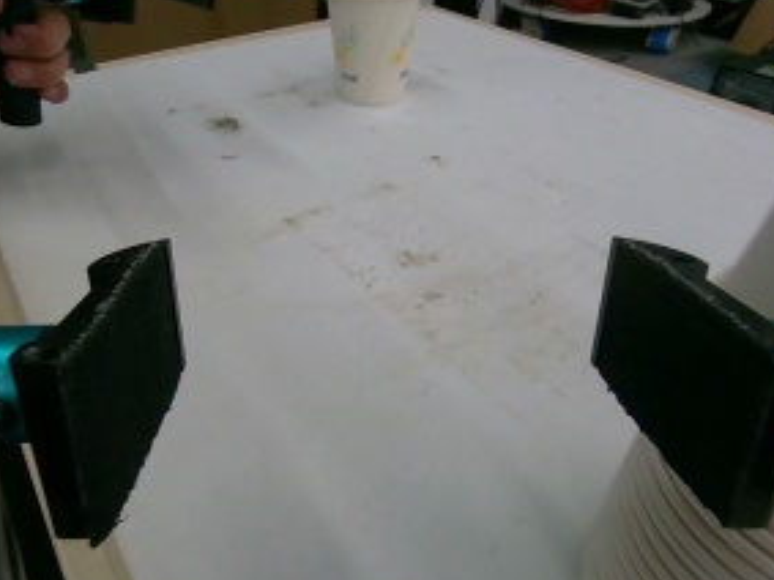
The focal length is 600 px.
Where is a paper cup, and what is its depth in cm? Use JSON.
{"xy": [376, 86], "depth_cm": 44.6}
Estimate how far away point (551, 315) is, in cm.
26.9
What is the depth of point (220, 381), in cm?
24.0
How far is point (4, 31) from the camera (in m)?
0.31
